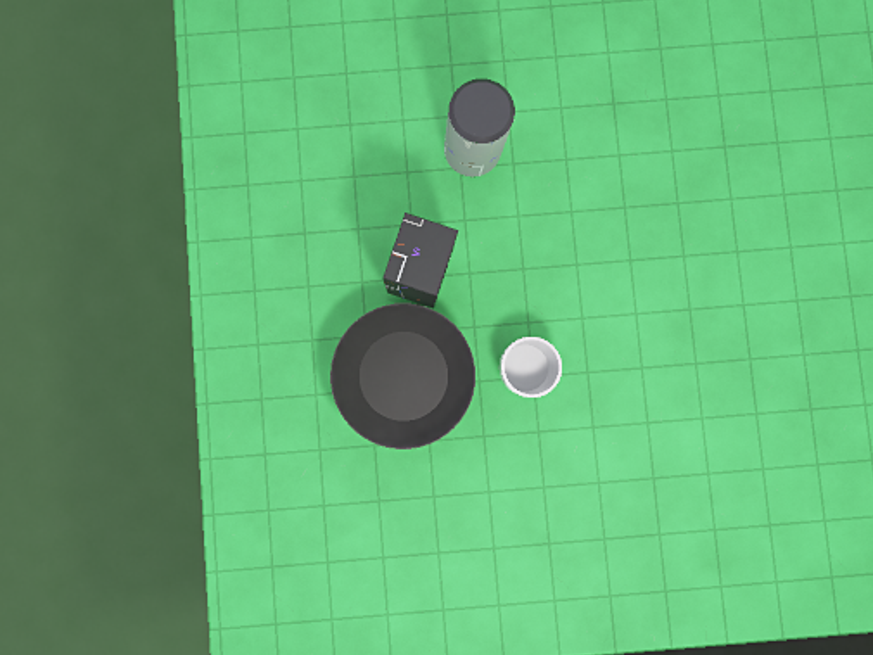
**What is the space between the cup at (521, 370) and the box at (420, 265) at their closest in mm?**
73

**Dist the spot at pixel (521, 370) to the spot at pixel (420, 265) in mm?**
173

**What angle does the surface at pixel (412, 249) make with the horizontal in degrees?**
0

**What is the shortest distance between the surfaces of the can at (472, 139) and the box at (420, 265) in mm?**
70

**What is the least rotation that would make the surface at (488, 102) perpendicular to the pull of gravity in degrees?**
0

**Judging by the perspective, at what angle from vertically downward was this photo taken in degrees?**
3

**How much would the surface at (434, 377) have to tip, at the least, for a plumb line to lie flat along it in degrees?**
90

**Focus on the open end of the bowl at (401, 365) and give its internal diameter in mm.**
123

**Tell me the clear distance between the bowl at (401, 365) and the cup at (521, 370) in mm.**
22

